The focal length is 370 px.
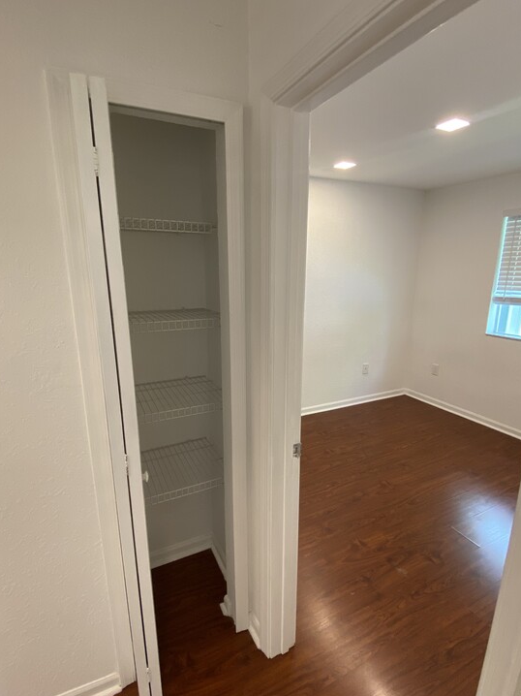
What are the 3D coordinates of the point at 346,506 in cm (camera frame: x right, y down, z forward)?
(60, 111, 255)

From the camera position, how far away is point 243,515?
60.1 inches

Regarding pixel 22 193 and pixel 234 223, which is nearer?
pixel 22 193

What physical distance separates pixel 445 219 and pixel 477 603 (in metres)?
3.70

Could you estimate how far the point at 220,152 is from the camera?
4.26 feet

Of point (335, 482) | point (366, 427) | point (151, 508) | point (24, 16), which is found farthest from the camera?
point (366, 427)

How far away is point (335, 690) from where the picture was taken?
56.4 inches

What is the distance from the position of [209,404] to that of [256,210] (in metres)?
0.82

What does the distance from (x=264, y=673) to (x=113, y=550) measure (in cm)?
84

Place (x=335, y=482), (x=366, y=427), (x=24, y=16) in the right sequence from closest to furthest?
(x=24, y=16), (x=335, y=482), (x=366, y=427)

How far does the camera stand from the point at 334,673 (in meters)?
1.50

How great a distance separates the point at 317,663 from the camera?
1.53 metres

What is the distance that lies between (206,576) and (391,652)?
0.95m

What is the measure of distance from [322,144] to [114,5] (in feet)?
5.95

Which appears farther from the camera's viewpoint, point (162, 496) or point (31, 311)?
point (162, 496)

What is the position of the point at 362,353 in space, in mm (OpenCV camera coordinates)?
(1206, 70, 4358)

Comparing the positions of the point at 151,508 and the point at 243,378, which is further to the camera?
the point at 151,508

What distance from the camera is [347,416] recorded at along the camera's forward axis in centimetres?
407

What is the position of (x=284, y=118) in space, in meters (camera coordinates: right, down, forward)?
(0.07, -0.70, 1.15)

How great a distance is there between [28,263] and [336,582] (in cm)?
206

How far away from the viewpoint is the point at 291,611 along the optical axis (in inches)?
61.2

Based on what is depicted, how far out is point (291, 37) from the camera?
3.38ft

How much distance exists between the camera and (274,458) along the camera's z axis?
1.37 meters
